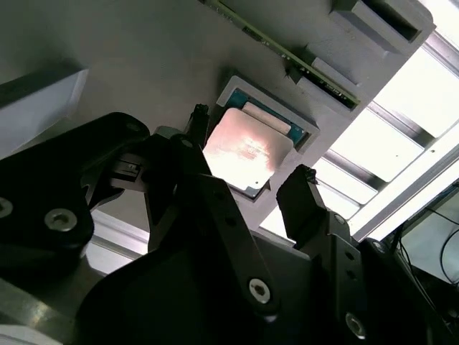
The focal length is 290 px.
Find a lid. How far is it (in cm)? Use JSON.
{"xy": [247, 150], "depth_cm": 16.1}
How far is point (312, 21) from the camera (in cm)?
13.9
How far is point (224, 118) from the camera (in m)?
0.15
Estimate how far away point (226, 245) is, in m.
0.07
